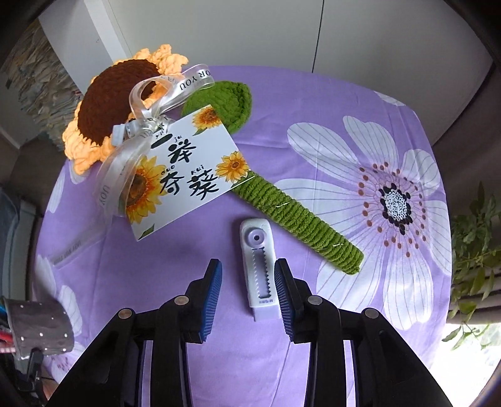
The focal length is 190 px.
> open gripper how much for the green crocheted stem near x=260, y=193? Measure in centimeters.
2.1 cm
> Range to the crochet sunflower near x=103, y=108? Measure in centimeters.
14.2 cm
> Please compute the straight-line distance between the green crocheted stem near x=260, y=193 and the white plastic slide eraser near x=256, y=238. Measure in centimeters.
3.3 cm
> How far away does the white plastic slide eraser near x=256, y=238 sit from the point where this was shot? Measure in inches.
5.5 in
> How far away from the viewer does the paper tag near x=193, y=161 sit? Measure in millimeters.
146 mm
